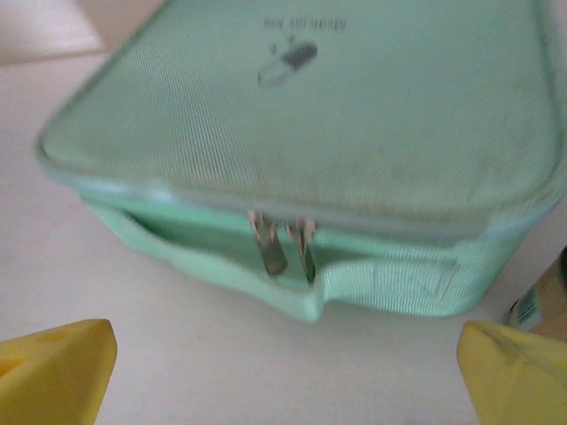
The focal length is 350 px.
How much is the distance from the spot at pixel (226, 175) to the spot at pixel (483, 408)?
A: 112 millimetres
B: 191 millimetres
A: 112 millimetres
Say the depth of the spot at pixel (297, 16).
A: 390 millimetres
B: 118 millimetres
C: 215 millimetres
C: 215 millimetres
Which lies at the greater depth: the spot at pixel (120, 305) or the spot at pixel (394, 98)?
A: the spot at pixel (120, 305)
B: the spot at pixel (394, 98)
A: the spot at pixel (120, 305)
